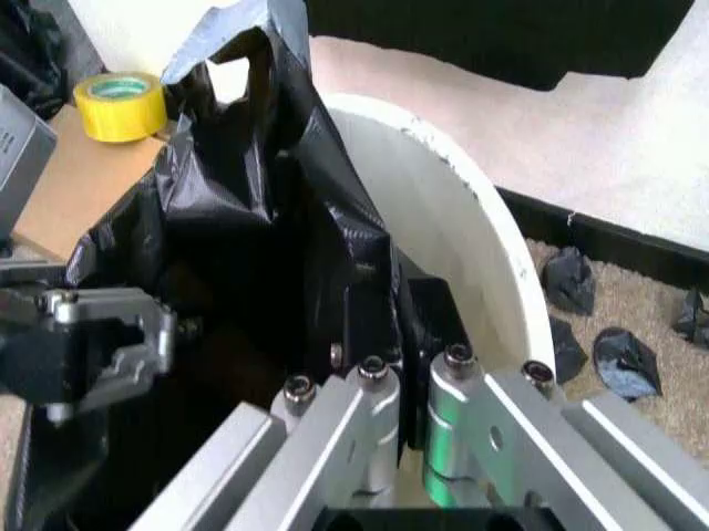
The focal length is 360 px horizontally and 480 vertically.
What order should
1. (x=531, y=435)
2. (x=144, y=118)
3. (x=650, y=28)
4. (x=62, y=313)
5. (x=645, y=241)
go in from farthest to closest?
(x=144, y=118)
(x=645, y=241)
(x=650, y=28)
(x=62, y=313)
(x=531, y=435)

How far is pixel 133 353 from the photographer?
0.617ft

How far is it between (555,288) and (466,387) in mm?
438

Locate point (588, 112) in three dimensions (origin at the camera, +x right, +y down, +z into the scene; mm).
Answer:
(240, -115, 356)

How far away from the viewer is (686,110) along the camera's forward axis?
1.054 ft

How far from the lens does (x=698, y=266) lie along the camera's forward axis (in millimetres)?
415

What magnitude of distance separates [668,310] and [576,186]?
0.544 ft

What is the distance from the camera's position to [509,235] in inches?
6.85

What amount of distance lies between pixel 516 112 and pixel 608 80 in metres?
0.08

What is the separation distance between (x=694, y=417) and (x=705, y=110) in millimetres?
241

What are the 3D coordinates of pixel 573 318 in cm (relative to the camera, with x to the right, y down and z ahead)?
(28.0, 4.9, 44.4)

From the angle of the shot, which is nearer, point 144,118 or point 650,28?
point 650,28

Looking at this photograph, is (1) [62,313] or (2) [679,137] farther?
(2) [679,137]

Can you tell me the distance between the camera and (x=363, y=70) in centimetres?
43.4

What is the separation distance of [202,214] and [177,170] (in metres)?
0.03

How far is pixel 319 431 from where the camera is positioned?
2.80 inches

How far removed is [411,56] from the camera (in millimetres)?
396

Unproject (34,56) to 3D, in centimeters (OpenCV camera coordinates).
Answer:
(-57.9, -28.8, 66.0)

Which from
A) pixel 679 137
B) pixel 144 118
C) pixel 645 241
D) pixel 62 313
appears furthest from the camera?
pixel 144 118

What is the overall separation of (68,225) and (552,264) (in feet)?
2.13

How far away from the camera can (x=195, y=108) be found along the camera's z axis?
19.3 centimetres

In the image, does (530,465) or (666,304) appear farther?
(666,304)

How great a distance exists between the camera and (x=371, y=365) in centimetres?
9.3
